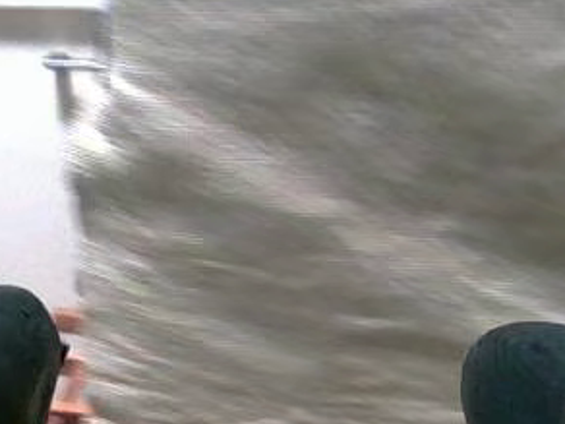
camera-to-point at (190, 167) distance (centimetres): 24.7
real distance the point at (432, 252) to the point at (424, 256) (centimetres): 0.3
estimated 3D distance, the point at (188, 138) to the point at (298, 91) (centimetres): 3.8
